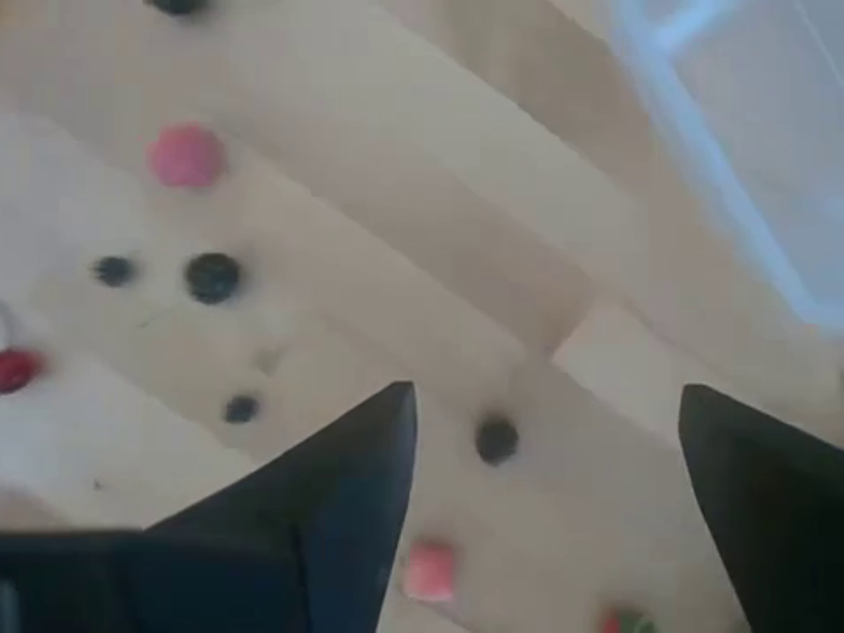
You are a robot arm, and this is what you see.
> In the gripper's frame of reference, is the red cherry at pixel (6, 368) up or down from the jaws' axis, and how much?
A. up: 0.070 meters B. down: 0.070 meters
B. down: 0.070 meters
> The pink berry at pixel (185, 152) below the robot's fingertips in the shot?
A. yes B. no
B. no
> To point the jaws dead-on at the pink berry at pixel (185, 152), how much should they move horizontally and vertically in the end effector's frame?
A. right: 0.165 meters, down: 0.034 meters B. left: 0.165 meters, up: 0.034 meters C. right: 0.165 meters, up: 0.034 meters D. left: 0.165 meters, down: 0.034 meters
B. left: 0.165 meters, up: 0.034 meters
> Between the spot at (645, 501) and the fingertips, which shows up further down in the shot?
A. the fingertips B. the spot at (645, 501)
B. the spot at (645, 501)
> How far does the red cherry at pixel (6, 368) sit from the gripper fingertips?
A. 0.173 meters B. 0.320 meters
B. 0.320 meters
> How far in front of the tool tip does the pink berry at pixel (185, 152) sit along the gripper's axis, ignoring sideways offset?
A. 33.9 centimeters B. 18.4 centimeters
B. 18.4 centimeters
